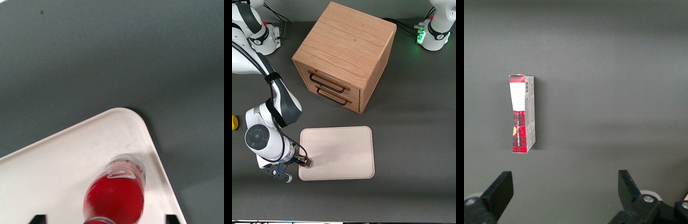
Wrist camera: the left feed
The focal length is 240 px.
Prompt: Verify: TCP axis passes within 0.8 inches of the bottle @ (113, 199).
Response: yes

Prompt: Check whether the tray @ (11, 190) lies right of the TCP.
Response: no

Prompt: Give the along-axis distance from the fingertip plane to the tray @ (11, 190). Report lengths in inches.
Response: 6.3

